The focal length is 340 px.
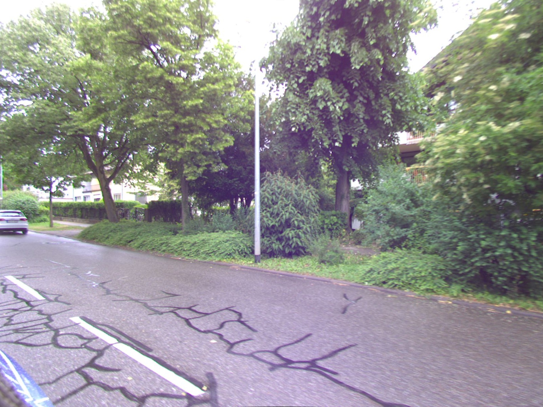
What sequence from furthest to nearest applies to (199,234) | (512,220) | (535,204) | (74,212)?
1. (74,212)
2. (199,234)
3. (535,204)
4. (512,220)

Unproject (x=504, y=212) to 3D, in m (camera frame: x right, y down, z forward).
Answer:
(4.10, 0.15, 5.82)

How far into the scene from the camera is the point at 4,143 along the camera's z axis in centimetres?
1681

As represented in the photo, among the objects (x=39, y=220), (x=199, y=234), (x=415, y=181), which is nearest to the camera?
(x=415, y=181)

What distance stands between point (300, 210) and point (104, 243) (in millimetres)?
10121

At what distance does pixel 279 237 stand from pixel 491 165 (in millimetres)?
6585

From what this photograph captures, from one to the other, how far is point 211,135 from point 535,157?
31.4 feet

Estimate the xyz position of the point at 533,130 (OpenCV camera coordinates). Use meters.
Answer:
(3.95, -1.07, 4.96)

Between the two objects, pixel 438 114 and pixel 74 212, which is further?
pixel 74 212

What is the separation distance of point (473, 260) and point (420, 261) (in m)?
1.06

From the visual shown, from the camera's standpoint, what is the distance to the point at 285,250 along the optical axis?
10467mm

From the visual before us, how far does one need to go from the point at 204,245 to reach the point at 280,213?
2887 millimetres

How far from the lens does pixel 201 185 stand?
18011mm

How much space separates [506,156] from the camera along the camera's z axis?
505cm

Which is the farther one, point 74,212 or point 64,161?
point 74,212

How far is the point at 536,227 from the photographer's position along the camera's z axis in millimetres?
5515

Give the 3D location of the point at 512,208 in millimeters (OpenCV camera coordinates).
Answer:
(4181, 81, 5728)

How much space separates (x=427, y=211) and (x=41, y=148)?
22.8m

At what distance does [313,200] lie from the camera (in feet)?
37.0

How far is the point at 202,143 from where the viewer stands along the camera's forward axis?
11.5 m

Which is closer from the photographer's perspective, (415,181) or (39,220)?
(415,181)

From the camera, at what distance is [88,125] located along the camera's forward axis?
13247 millimetres

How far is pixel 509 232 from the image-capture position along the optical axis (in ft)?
18.6
